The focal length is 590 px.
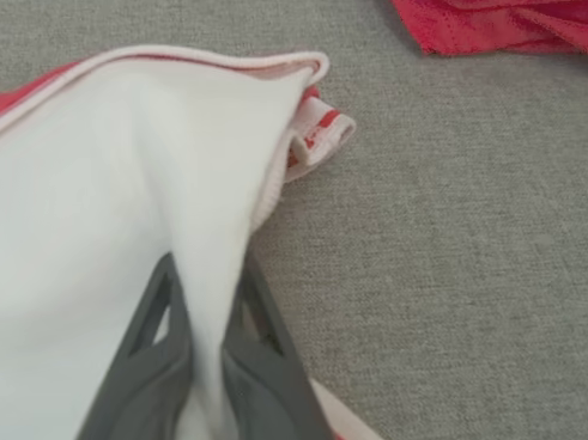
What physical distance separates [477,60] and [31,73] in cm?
15.3

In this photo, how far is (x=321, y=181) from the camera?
181 millimetres

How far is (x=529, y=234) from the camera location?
0.180 m

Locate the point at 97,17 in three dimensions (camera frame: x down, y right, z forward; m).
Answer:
(-0.074, -0.071, 0.210)

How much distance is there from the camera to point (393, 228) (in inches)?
6.91

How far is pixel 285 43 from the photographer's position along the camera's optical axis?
0.213m

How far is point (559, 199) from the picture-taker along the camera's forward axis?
18.9 cm

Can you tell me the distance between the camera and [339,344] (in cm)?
15.4

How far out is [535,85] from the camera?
21.5cm

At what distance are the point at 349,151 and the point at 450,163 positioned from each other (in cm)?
3.2

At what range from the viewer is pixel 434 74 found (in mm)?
212

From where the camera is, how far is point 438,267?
6.70 inches

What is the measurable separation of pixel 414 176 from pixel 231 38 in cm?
8.1

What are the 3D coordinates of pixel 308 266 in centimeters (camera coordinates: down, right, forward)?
(1.3, 0.4, 16.5)

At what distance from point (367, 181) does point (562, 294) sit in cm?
6.3

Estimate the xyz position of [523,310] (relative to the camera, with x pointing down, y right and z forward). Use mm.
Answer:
(25, 62, 167)
